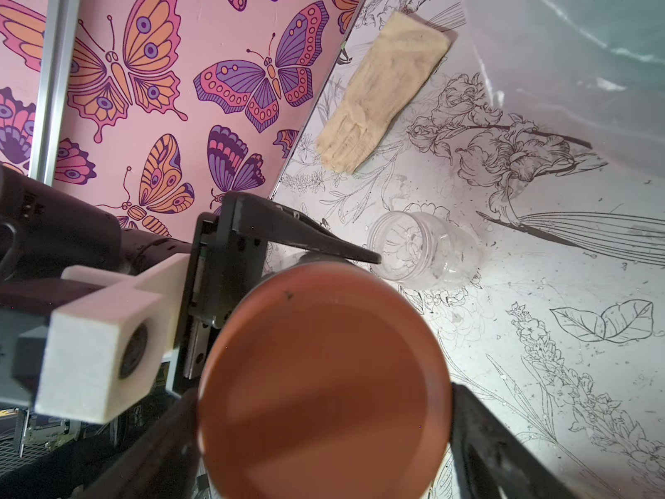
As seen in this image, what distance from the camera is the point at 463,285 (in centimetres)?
33.7

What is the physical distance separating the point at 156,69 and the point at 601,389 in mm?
704

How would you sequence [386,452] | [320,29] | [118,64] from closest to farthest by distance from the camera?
[386,452]
[118,64]
[320,29]

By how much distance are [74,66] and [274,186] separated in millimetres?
387

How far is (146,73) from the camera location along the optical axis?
1.528 feet

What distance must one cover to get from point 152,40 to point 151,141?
159mm

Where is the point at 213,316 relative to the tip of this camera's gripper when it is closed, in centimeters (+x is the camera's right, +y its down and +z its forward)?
(-6.3, -1.5, 5.6)

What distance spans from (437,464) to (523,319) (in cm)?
26.5

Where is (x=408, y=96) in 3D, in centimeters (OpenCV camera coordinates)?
(11.1, -21.0, 41.2)

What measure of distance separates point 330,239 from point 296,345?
3.03 inches

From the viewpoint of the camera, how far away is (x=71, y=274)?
0.343ft

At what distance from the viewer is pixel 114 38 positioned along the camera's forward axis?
0.42m

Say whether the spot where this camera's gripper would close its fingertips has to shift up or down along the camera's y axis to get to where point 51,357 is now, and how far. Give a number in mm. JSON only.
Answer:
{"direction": "up", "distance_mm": 21}

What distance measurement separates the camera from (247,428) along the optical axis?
0.264ft

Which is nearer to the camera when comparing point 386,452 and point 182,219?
point 386,452

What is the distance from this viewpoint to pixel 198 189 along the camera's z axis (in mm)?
636

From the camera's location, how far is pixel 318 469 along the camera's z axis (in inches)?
3.27

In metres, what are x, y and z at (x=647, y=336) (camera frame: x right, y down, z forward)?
(0.255, 0.066, 0.236)

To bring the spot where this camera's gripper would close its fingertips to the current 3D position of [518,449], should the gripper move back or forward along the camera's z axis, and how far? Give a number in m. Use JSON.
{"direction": "back", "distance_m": 0.027}

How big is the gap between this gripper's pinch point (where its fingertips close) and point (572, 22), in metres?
0.15

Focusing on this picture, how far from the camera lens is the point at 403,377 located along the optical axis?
0.274 ft

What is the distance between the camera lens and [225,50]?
504 mm

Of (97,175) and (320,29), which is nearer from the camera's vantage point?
(97,175)

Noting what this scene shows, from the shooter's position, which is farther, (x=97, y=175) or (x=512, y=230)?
(x=97, y=175)

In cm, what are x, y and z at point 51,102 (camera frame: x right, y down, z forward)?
(-42.8, -20.8, 41.0)

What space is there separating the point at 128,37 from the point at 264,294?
565mm

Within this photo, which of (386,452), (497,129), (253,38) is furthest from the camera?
(253,38)
